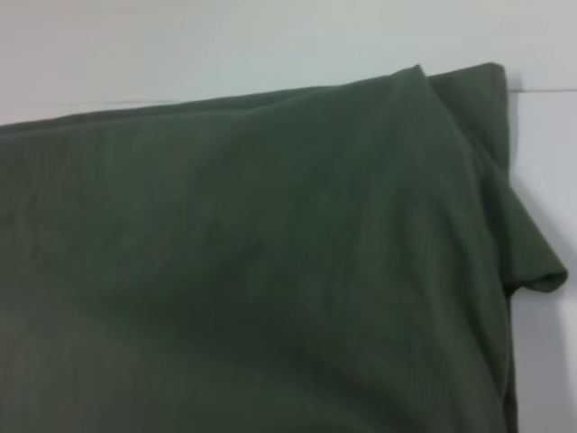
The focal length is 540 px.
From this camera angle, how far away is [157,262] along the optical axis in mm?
290

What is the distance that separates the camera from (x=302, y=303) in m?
0.241

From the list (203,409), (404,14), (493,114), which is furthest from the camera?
(404,14)

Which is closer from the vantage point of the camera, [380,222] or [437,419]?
[437,419]

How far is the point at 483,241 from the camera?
8.99 inches

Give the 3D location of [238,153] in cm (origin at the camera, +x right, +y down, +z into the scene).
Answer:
(-3.2, -3.7, 31.8)

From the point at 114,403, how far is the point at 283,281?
3.71 inches

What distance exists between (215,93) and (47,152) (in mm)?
123

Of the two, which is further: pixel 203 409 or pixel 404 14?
pixel 404 14

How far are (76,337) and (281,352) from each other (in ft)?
0.367

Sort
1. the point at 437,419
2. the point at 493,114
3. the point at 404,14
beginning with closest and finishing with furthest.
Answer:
the point at 437,419 → the point at 493,114 → the point at 404,14

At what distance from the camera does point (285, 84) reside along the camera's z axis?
1.149 feet

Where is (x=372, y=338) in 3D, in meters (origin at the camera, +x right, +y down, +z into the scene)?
(0.032, 0.049, 0.222)

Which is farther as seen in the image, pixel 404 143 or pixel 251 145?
pixel 251 145

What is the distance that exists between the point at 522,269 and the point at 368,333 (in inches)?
2.72

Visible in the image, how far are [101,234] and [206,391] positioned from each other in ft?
0.406

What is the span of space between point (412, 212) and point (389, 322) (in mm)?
52

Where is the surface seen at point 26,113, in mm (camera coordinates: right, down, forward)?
(-202, -79, 416)

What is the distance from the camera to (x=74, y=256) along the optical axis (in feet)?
1.023

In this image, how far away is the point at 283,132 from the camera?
0.305 m

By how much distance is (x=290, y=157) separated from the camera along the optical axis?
11.62 inches

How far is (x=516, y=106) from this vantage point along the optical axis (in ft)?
0.936

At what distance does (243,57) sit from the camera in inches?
14.94
